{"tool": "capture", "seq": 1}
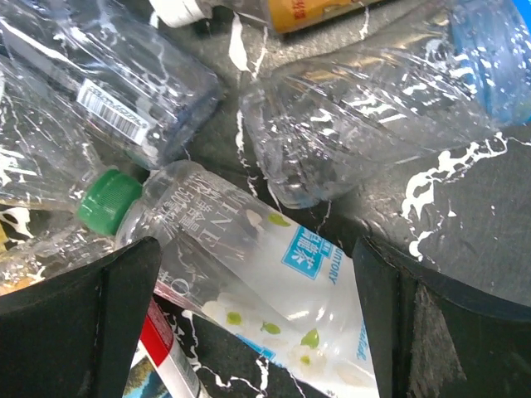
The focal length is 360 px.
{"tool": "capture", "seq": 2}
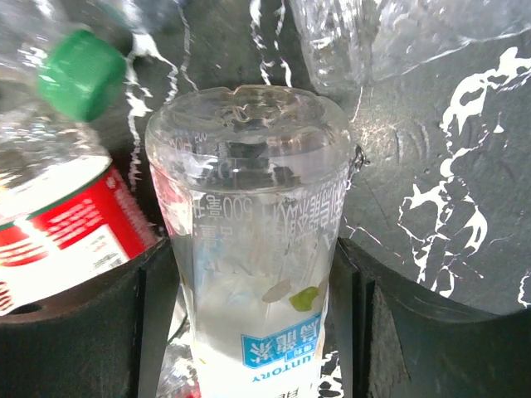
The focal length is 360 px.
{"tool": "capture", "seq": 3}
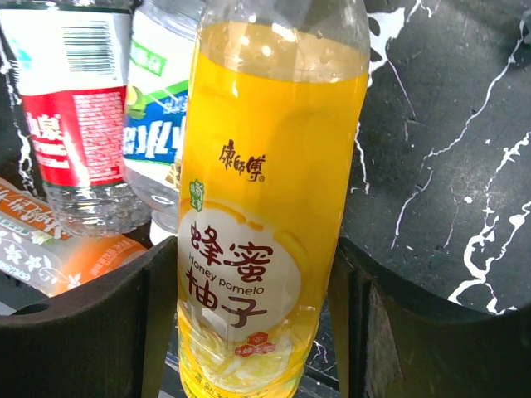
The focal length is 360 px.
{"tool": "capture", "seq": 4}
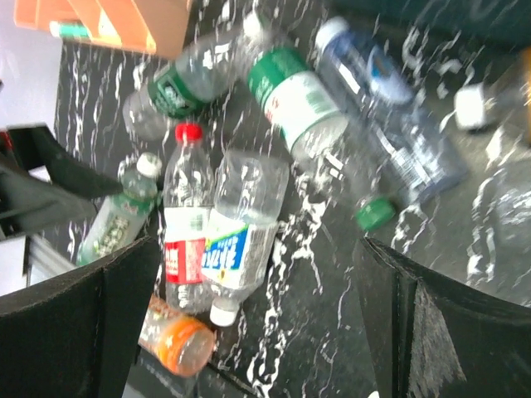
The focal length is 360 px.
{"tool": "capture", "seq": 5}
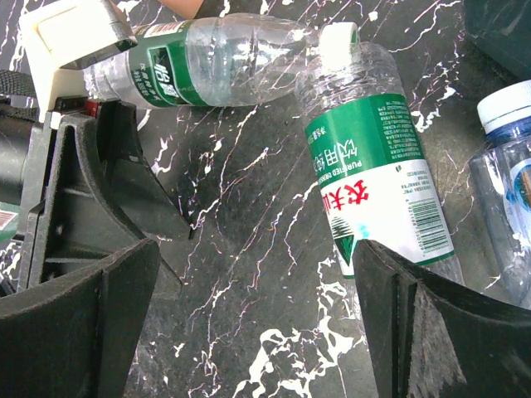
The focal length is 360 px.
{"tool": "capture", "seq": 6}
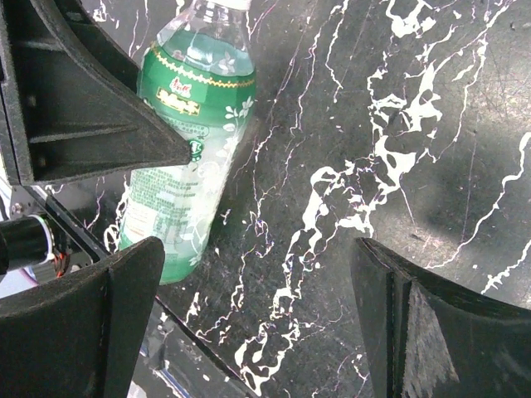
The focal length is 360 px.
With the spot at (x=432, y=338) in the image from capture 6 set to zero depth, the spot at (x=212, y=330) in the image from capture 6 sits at 0.266m.
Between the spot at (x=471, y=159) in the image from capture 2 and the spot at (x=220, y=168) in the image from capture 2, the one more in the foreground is the spot at (x=220, y=168) in the image from capture 2.
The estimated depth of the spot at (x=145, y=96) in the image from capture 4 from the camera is 0.457m.
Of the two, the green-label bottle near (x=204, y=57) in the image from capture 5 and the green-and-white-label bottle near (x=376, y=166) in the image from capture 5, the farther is the green-label bottle.
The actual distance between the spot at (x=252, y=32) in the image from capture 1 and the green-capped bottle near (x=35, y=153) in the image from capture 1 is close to 0.119m.
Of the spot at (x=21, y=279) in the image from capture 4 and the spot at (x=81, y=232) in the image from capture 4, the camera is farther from the spot at (x=21, y=279) in the image from capture 4.
